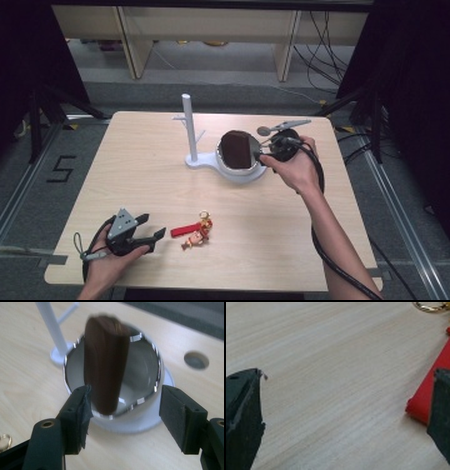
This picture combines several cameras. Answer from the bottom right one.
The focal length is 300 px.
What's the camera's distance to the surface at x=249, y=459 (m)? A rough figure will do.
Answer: 0.08 metres
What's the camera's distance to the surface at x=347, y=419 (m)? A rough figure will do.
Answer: 0.14 metres
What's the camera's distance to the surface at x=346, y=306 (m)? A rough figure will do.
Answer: 0.19 metres
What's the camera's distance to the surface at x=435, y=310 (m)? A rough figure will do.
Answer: 0.19 metres
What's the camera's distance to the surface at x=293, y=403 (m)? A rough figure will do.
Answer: 0.14 metres
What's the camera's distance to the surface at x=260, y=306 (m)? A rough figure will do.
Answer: 0.18 metres
